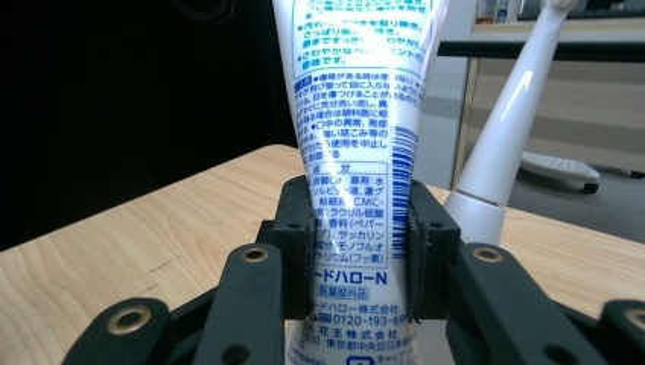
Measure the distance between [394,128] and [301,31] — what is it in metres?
0.037

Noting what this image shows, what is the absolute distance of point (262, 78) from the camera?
1.427m

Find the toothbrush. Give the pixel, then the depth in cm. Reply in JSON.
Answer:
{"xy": [519, 114], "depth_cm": 13.7}

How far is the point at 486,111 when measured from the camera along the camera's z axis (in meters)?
1.242

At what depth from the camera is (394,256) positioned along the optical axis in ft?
0.270

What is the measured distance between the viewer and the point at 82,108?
1007 millimetres

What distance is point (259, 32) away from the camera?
1345mm

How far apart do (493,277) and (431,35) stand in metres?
0.066

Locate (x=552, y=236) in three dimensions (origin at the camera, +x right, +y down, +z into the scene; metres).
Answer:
(0.217, 0.051, 0.308)

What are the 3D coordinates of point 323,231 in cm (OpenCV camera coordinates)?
(0.0, 1.3, 8.4)

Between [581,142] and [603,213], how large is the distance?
1.695ft

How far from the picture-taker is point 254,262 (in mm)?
68

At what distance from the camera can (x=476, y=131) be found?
4.225 ft

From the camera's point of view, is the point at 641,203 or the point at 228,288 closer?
the point at 228,288

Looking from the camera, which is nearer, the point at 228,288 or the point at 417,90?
the point at 228,288

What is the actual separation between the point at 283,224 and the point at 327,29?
52mm

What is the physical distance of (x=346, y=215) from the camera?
0.083 metres

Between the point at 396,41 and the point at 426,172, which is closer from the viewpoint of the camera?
the point at 396,41
